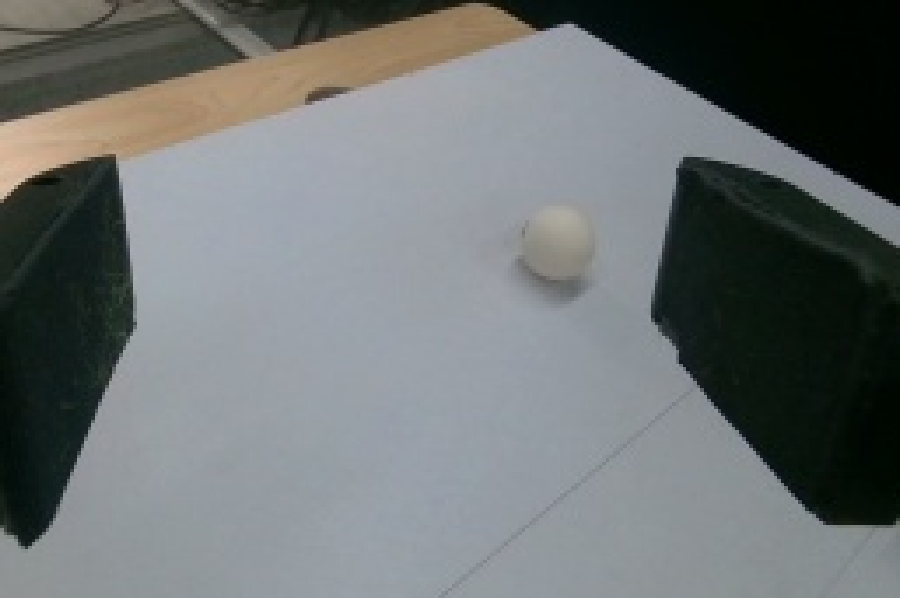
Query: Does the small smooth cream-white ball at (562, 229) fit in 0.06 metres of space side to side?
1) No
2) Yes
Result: 2) Yes
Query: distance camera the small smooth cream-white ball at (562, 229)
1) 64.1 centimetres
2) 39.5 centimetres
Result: 2) 39.5 centimetres
